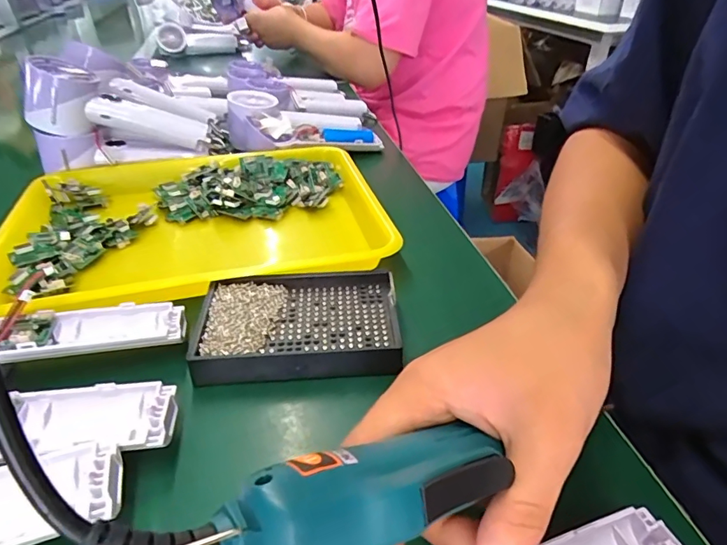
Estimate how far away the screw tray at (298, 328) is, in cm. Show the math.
Opposite edges: (189, 336), (400, 324)
True size: about 15.0 cm
Apparent size = sqrt((400 - 189)^2 + (336 - 324)^2) = 211 px
Focal length: about 470 px
Distance = focal length * true size / apparent size = 470 * 15.0 / 211 = 33.4 cm
